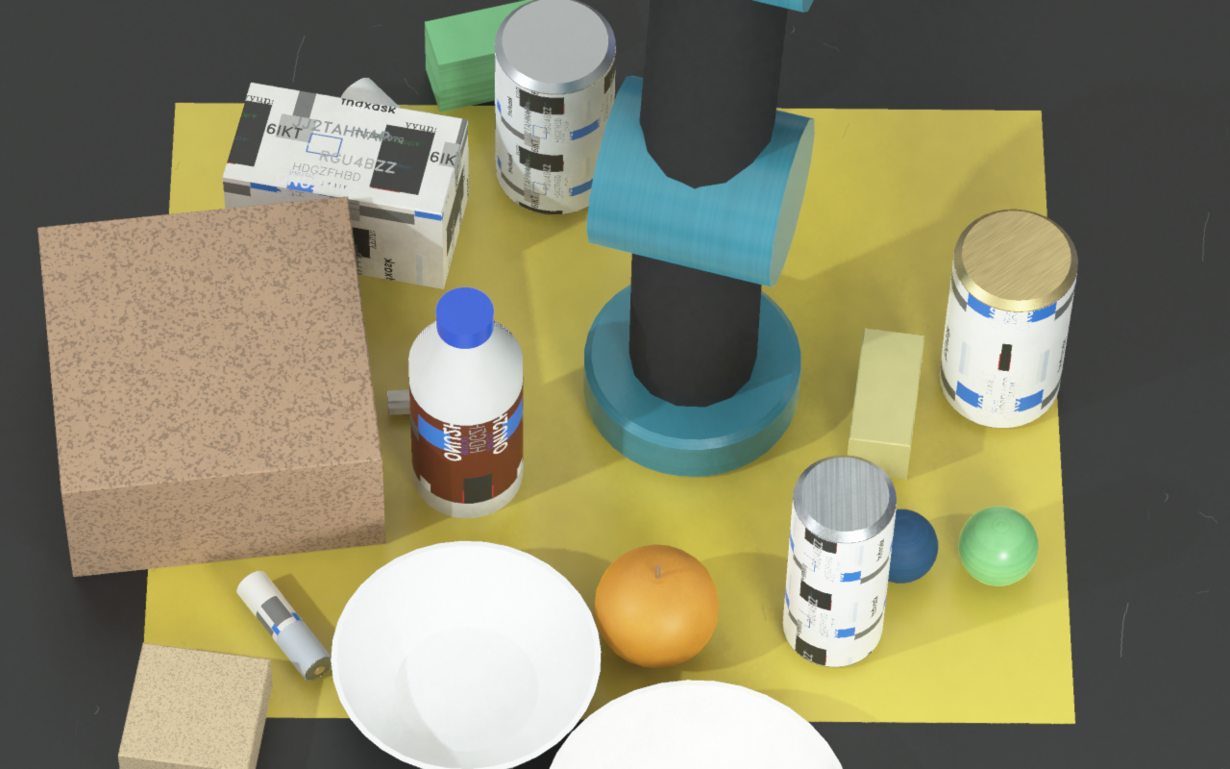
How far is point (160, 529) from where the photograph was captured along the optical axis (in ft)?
8.99

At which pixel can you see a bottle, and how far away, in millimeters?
[466, 409], 2703 millimeters

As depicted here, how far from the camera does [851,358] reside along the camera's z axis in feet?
9.36

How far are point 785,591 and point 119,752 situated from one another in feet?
1.18

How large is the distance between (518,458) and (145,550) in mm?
205

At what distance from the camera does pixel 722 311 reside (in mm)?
2721

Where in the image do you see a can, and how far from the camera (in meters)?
(1007, 318), 2.736 meters

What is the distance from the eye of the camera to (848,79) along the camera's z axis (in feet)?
9.71

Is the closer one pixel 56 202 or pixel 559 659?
pixel 559 659

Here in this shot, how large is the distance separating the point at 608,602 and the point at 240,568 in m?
0.21

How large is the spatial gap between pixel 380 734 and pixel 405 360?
0.25 metres

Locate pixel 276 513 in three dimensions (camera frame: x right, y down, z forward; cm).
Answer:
(-17.9, 6.8, 274.2)

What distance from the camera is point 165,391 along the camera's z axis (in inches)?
107.60

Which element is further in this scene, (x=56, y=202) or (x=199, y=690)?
(x=56, y=202)

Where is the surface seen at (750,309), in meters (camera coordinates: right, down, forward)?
(0.072, -0.040, 2.741)

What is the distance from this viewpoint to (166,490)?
2.71 meters

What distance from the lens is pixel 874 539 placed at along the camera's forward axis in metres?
2.64

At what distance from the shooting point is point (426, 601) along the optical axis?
2746 millimetres
